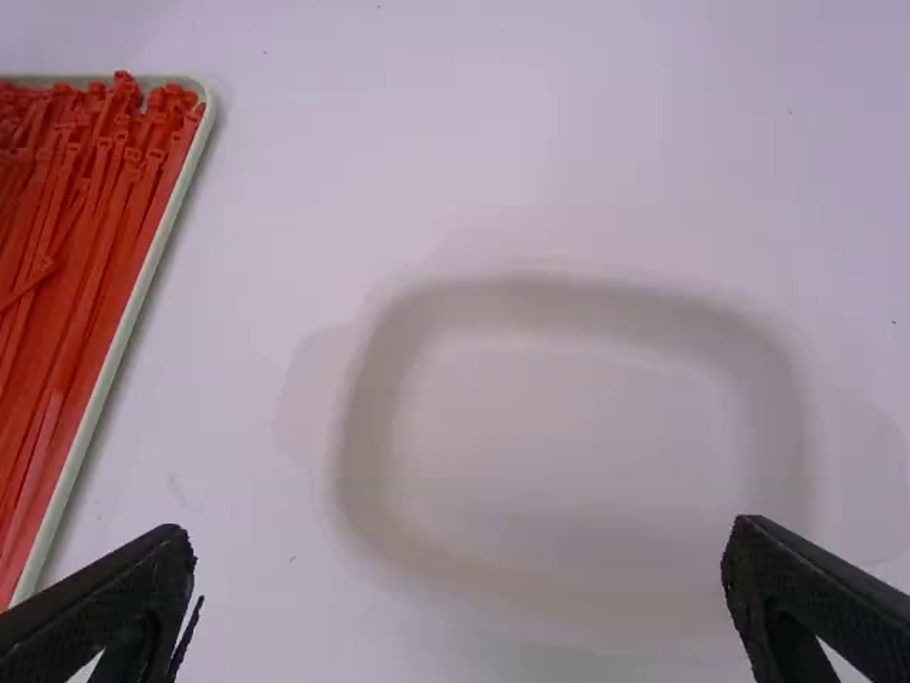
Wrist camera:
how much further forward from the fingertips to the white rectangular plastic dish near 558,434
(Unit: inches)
5.6 inches more.
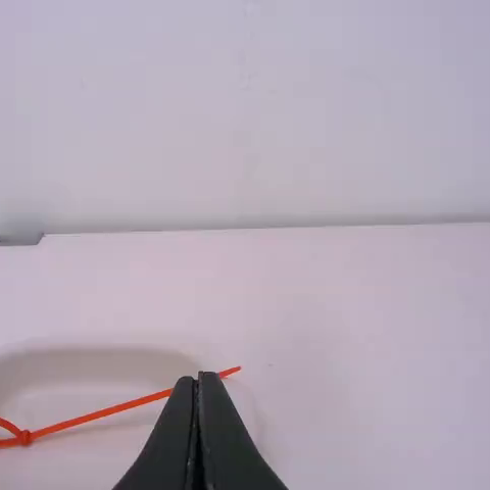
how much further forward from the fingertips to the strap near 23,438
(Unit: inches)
5.1 inches more.
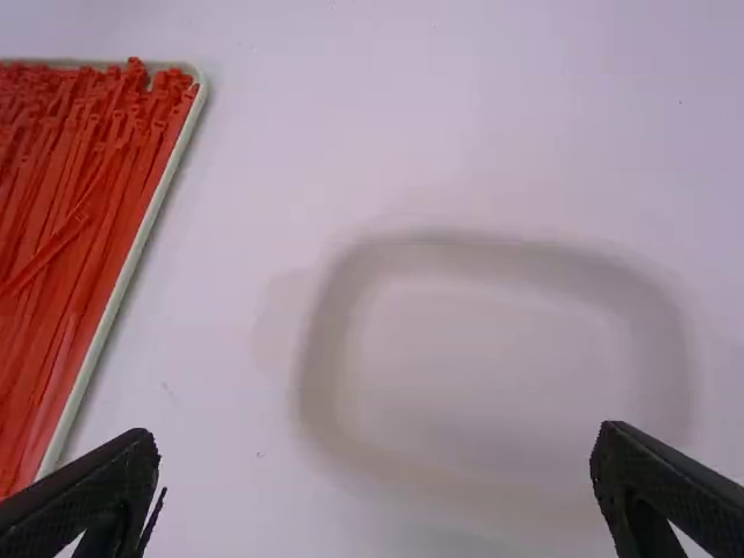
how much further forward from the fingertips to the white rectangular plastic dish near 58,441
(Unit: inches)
5.2 inches more.
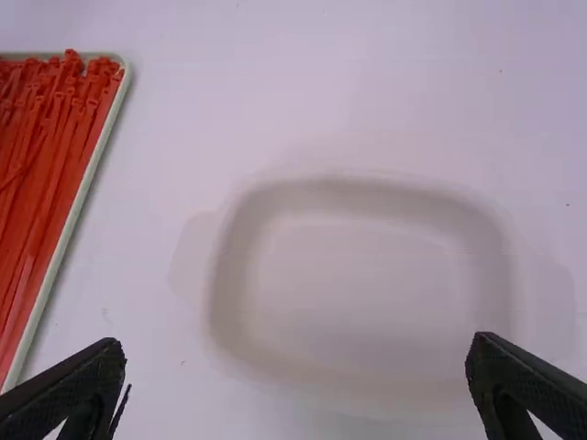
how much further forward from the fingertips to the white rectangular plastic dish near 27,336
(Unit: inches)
5.3 inches more.
